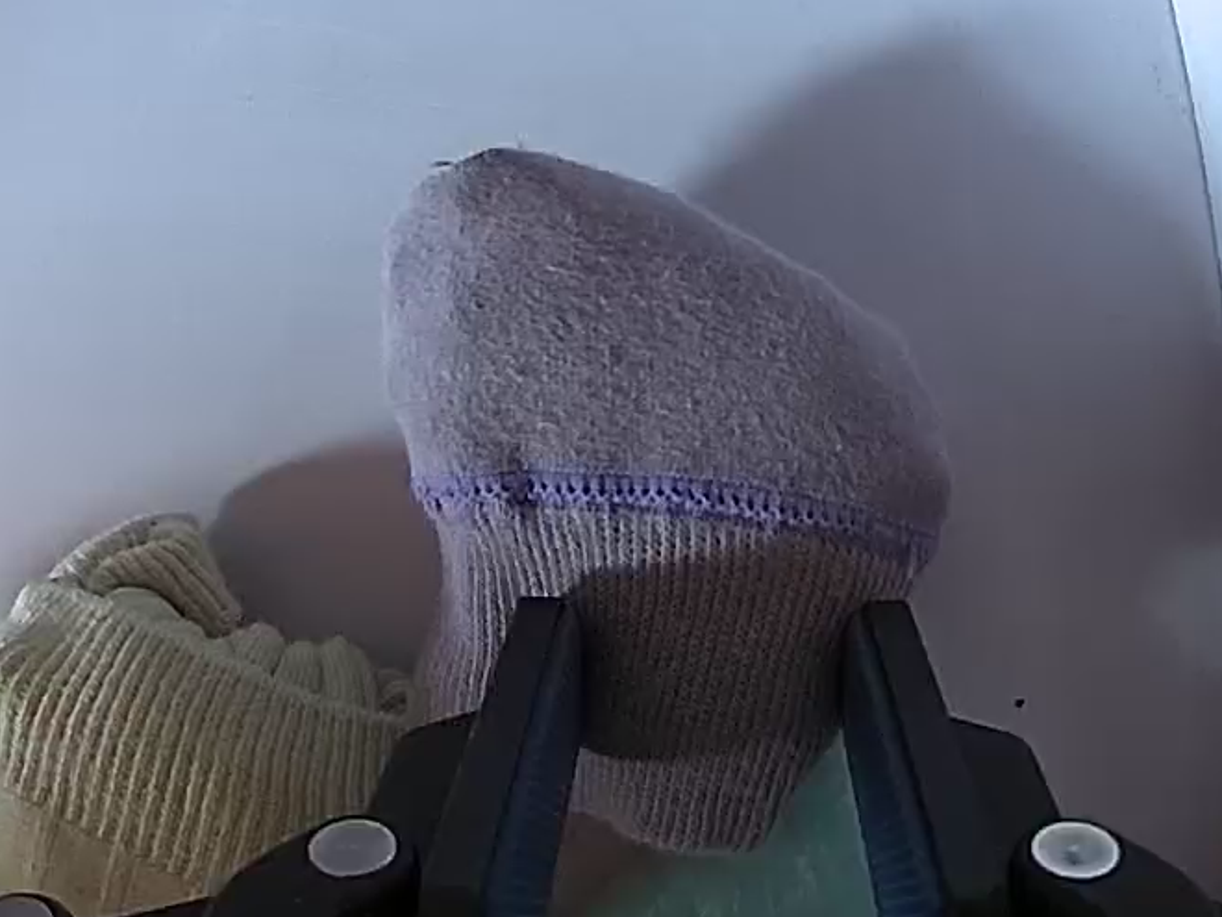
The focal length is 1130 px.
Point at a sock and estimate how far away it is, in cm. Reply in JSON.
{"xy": [647, 421], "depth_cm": 12.1}
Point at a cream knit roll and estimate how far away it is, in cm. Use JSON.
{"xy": [154, 738], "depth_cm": 14.2}
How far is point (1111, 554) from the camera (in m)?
0.18
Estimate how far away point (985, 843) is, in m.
0.08
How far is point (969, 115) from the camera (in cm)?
18.5
